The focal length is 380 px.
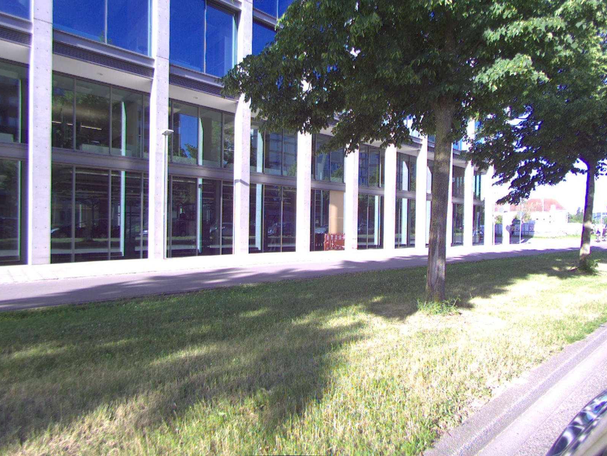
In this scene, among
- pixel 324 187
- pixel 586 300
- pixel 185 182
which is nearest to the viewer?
pixel 586 300

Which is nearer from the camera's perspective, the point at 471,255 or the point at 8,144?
the point at 8,144

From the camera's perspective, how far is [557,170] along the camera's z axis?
1560 centimetres

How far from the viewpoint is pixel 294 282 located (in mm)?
10035

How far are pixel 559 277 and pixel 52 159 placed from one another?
653 inches

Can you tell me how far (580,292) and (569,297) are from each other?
95 centimetres

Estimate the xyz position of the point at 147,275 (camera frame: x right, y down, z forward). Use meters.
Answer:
(-4.17, 1.22, 9.94)

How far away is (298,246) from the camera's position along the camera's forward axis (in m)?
19.1

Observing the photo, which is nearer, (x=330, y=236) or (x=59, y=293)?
(x=59, y=293)

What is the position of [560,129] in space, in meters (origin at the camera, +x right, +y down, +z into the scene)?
(8.74, -3.22, 13.10)

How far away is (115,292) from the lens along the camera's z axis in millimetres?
7731

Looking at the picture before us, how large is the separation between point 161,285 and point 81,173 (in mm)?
18619

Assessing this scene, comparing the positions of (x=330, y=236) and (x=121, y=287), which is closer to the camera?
(x=121, y=287)

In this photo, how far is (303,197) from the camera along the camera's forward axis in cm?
1881

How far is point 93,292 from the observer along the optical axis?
7.76 m

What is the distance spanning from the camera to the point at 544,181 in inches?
623

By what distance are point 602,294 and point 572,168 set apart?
30.7 feet

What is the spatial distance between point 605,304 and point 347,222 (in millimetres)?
14981

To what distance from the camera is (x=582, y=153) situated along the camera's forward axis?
1354cm

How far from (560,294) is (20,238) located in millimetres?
15740

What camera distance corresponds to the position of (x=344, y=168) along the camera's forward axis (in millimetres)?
23708

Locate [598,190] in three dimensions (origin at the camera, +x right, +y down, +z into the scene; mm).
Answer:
(10101, -1253, 13279)

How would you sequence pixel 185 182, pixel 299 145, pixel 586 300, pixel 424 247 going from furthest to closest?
pixel 185 182
pixel 424 247
pixel 299 145
pixel 586 300
